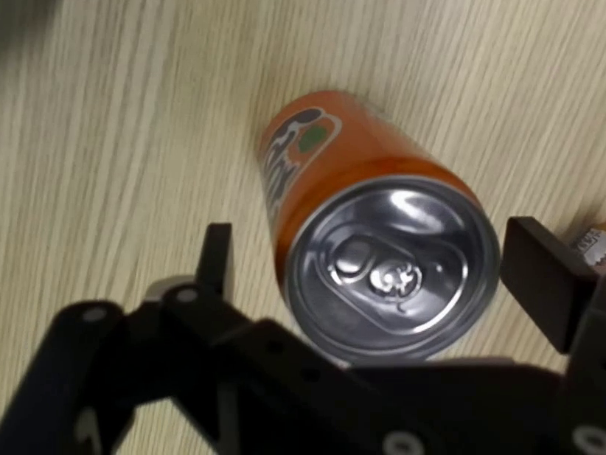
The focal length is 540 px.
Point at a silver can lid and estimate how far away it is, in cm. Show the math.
Pixel: (393, 258)
Opposite edges: (300, 325), (484, 214)
Span in the image = √((484 − 300)² + (325 − 214)²) = 215 px
True span ≈ 5.6 cm
Distance from the camera = focal length × true span / span in the image = 540 × 5.6 / 215 = 14.1 cm
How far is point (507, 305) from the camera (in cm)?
26.0
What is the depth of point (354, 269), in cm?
14.2
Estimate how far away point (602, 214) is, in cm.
24.6
